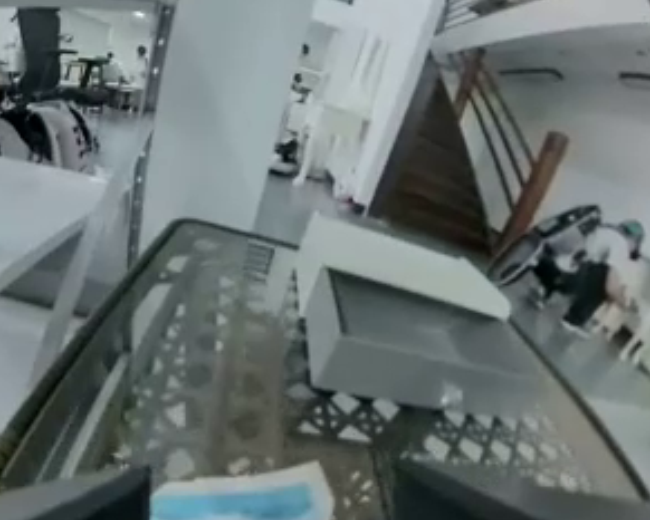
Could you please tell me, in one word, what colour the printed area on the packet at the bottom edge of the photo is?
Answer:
Blue
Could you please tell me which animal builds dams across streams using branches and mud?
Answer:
Beavers build dams across streams using branches and mud.
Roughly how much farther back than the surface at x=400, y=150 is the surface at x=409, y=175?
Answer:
~2.1 feet
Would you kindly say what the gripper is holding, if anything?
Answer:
The gripper doesn't appear to be holding anything, as its dark fingers are apart.
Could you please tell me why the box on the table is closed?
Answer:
The box on the table is actually open, with its lid raised.
